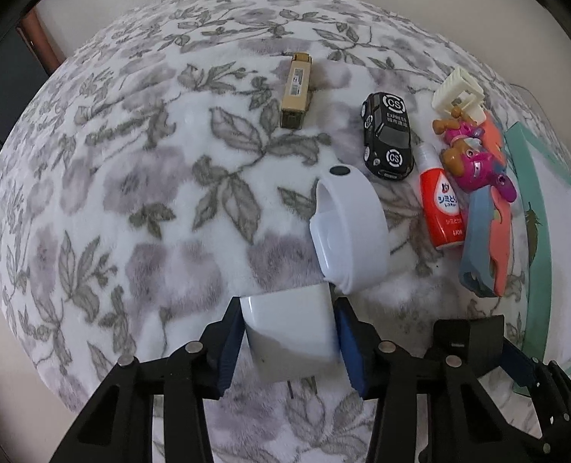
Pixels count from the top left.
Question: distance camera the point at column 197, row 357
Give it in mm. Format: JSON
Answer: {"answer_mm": 66}

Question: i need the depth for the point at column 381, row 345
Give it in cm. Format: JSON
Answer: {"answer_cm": 7.1}

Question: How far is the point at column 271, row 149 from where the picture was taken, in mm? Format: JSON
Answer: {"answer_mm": 150}

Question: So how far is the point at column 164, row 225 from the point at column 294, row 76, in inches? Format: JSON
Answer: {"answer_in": 5.5}

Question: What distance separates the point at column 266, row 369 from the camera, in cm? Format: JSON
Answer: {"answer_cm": 8.8}

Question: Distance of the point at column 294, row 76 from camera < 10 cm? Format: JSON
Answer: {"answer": false}

